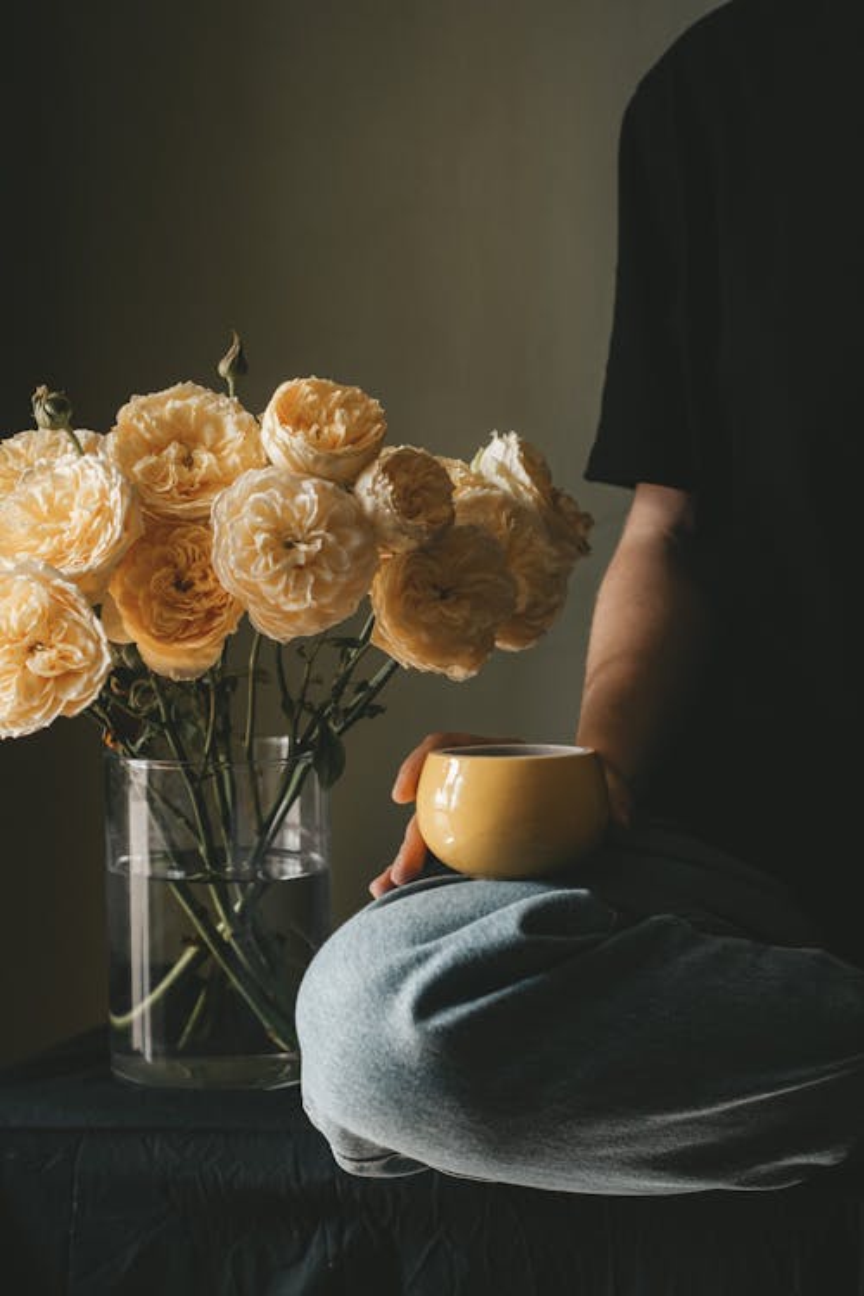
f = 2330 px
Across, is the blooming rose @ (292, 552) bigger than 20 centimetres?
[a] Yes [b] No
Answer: [b] No
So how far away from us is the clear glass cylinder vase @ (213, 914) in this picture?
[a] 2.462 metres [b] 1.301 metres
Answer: [b] 1.301 metres
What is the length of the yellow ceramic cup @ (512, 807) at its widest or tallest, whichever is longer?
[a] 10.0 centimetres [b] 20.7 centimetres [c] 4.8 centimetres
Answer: [a] 10.0 centimetres
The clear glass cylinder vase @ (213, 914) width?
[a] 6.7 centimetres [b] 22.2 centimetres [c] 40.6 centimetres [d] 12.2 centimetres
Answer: [d] 12.2 centimetres
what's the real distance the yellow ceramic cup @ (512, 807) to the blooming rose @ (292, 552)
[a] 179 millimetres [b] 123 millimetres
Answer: [a] 179 millimetres
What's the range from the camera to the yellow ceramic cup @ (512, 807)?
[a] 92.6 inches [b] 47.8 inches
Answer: [b] 47.8 inches
